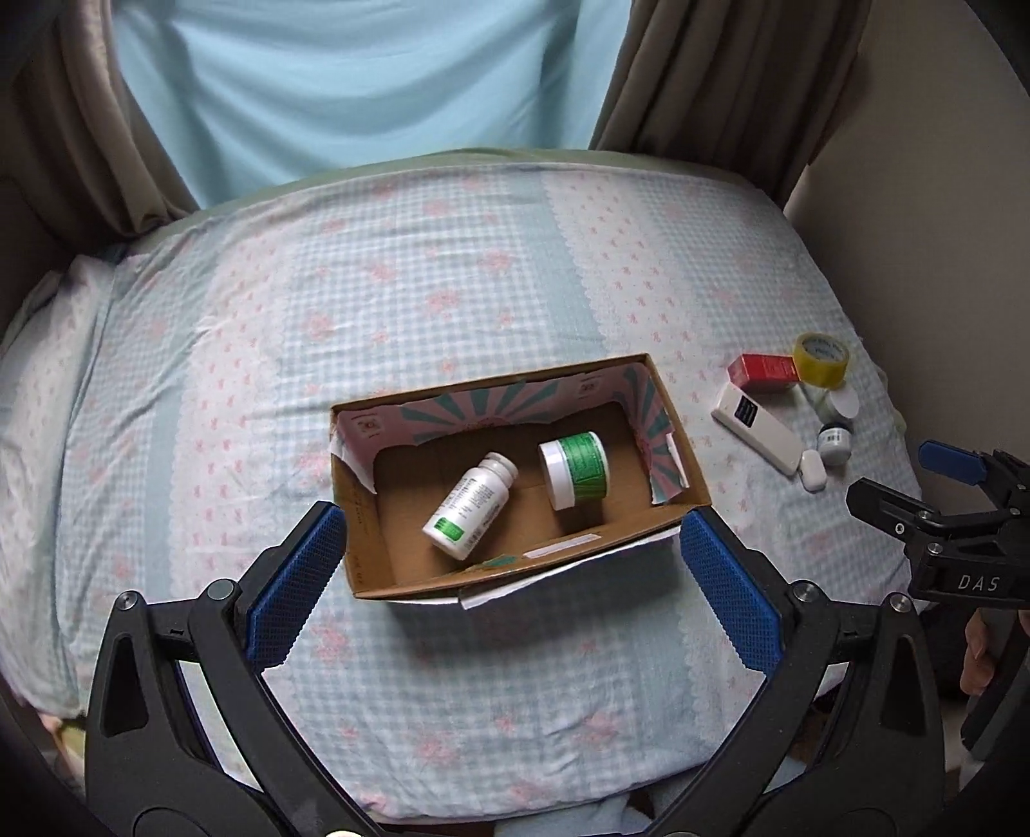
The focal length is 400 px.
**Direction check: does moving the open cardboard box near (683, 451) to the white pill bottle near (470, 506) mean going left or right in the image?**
left

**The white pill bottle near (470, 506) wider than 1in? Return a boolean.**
true

